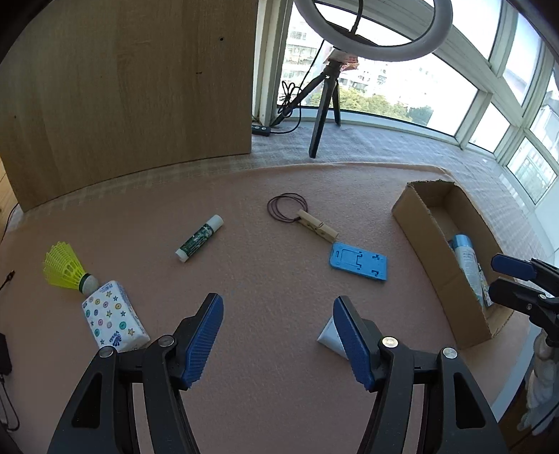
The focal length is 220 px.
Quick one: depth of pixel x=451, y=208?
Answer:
0.339 m
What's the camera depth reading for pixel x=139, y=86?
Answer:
0.228 m
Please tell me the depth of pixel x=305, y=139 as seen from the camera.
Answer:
0.433 m
